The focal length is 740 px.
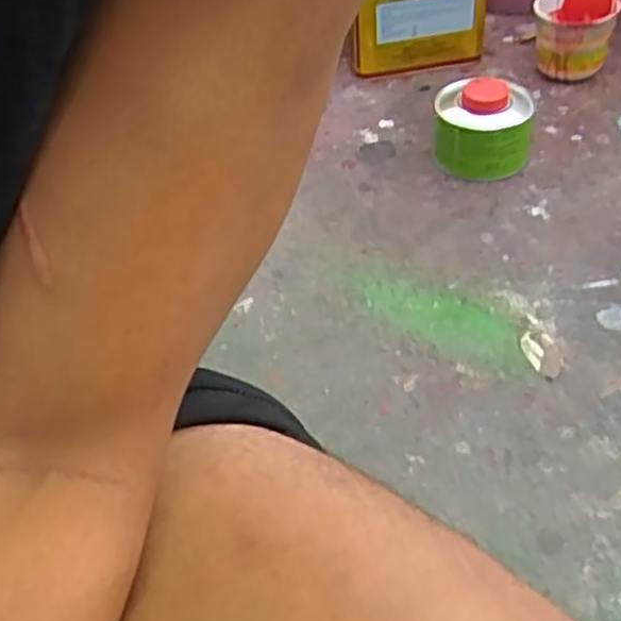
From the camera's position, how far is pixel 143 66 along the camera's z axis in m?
0.189

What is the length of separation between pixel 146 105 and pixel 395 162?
0.636m

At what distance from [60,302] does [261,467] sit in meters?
0.105

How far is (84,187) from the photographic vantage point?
0.664 ft

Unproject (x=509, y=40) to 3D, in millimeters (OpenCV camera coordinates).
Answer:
(261, -353, 964)

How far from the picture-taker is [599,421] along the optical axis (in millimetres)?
536

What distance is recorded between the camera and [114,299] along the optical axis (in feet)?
0.707

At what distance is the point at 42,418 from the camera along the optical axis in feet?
0.767

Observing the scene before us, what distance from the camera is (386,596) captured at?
20.5cm

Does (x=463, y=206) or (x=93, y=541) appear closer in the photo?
(x=93, y=541)

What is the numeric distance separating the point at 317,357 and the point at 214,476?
0.327 meters

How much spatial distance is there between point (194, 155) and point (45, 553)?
0.132 m

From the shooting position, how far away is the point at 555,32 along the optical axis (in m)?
0.848

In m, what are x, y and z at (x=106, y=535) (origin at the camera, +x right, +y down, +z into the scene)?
(-0.067, 0.074, 0.243)

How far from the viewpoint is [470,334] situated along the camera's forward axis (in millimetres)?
608

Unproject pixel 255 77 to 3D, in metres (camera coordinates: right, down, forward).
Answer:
(-0.015, -0.064, 0.204)

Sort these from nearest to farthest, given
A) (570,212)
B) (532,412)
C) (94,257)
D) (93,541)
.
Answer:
(94,257) → (93,541) → (532,412) → (570,212)

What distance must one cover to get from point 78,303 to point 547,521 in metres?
0.383

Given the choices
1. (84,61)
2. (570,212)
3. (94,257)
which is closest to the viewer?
(84,61)

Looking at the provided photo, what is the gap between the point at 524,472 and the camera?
0.515 metres

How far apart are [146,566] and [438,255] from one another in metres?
0.485

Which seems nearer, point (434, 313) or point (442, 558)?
point (442, 558)

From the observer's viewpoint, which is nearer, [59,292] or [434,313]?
[59,292]
